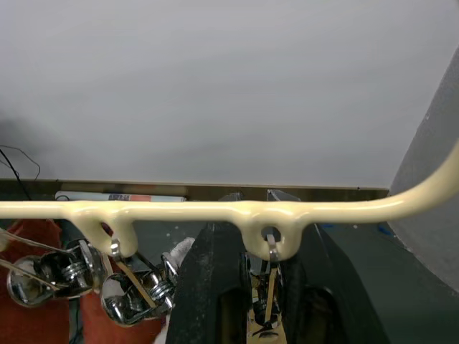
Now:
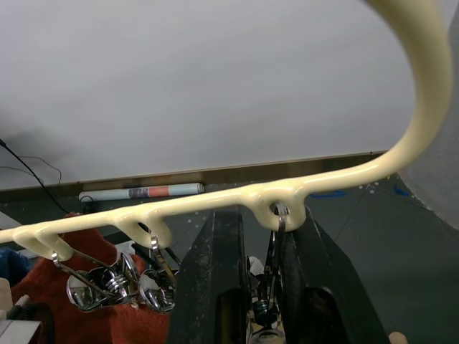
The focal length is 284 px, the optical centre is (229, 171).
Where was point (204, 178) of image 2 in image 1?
[188, 193]
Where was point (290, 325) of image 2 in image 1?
on the gripper
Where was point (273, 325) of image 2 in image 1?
on the gripper
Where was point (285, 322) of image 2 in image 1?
on the gripper
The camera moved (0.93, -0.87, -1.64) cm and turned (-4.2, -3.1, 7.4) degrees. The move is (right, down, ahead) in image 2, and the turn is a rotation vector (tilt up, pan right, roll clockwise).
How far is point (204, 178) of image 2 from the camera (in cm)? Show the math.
Same point in image 1: (188, 193)
Lens distortion: small
With the camera's turn undone = (188, 193) rotated by (4.2, 3.1, -7.4) degrees = (205, 176)
Parallax in y = 176 - 178 = -2 px, too small to triangulate
Depth by eye ~ 115.1 cm
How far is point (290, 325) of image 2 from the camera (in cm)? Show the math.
Same point in image 1: it moves with the camera, so can't triangulate
Depth by eye ~ 6.7 cm
